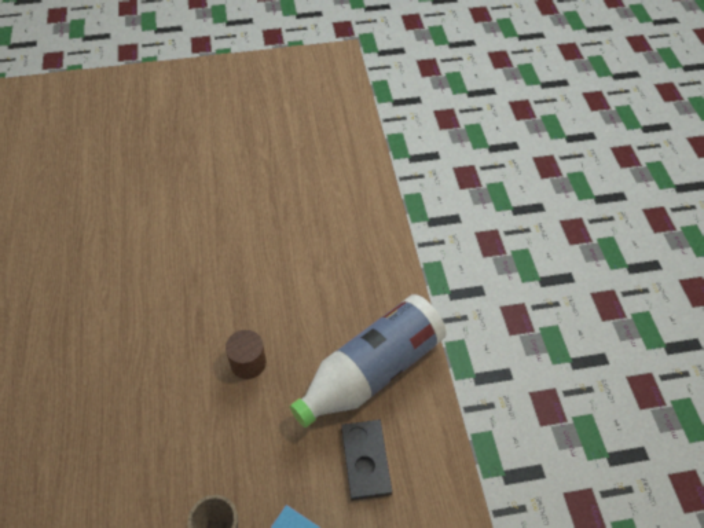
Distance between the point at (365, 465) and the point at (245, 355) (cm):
18.4
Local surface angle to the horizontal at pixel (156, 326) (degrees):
0
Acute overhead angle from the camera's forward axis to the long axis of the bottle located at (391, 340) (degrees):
49
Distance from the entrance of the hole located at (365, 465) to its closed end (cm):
1.0
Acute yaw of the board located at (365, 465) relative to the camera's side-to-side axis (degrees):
82
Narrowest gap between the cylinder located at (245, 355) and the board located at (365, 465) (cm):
11.9
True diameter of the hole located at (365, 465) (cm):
2.3
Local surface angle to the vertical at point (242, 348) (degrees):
90
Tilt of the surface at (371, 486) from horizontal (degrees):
1
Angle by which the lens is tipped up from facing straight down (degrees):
35
